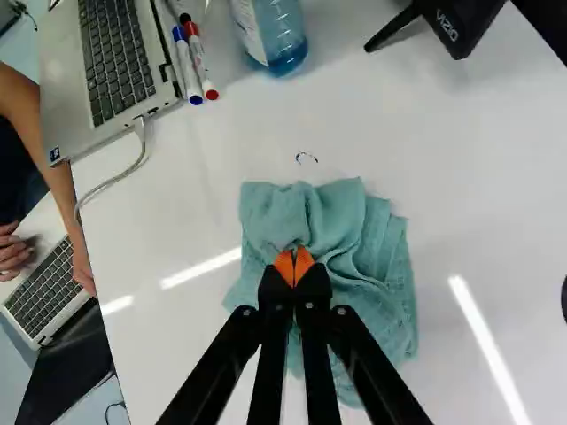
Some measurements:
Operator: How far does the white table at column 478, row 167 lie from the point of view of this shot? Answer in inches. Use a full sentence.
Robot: Relative to the camera, the white table at column 478, row 167 sits at a depth of 8.1 inches.
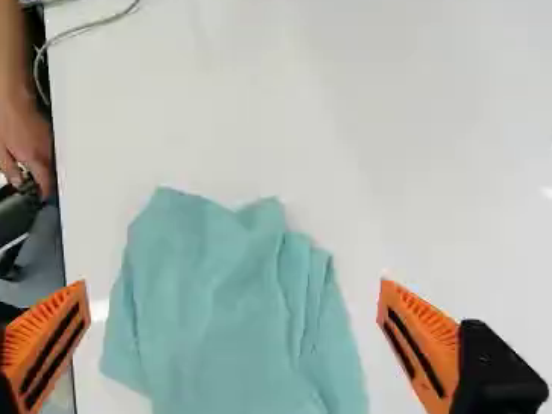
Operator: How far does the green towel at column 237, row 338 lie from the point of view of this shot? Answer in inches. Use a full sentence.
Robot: Relative to the camera, the green towel at column 237, row 338 sits at a depth of 9.5 inches.
